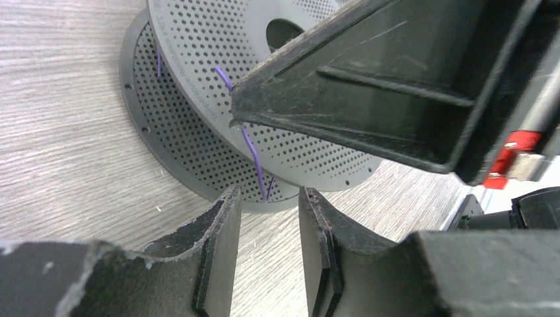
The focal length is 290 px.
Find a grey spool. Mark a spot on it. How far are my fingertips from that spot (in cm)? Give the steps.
Where the fingertips would meet: pixel (273, 194), depth ≈ 14.9 cm
Grey spool: pixel (191, 152), depth ≈ 18.9 cm
Forward = object depth - fingertip depth = 18.9 - 14.9 = 4.0 cm
Right of the fingertips ≈ -5.5 cm
Down from the fingertips ≈ -2.3 cm
Distance = √(forward² + right² + down²) = √(4.0² + (-5.5)² + (-2.3)²) = 7.2 cm
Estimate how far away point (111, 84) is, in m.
0.175
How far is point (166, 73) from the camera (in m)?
0.201
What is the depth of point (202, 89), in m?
0.136
